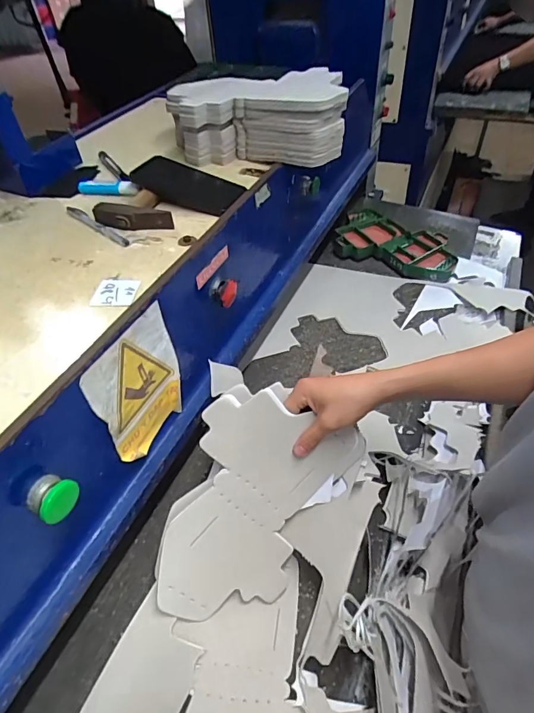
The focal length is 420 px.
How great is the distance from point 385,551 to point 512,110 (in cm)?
174.9

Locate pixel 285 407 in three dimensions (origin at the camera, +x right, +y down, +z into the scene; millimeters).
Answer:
(22, 62, 513)

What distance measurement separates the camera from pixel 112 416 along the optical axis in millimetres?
455

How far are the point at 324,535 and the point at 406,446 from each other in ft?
0.760

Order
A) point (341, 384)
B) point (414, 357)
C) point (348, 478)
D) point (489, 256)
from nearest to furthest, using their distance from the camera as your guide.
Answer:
1. point (341, 384)
2. point (348, 478)
3. point (414, 357)
4. point (489, 256)

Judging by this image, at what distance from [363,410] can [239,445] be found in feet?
0.501

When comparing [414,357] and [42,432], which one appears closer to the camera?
[42,432]

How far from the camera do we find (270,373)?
2.586ft

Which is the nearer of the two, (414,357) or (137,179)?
(137,179)

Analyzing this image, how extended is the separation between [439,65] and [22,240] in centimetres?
176.6

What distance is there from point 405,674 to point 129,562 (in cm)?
36.4

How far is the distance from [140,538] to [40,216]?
0.478 metres

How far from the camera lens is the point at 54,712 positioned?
470mm

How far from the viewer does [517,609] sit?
0.309m

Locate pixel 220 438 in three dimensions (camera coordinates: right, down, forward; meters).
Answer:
(-0.055, 0.097, 0.504)

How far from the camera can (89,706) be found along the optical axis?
17.31 inches

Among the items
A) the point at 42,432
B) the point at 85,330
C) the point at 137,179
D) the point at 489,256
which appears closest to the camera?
the point at 42,432

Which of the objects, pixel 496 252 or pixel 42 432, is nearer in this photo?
pixel 42 432

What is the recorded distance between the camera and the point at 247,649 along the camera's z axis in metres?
0.491

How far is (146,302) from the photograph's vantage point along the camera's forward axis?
45.1 centimetres

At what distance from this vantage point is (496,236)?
1103 millimetres

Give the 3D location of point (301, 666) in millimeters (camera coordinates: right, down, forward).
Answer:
(40, 353, 484)

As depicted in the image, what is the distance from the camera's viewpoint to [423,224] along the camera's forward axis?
3.524 feet
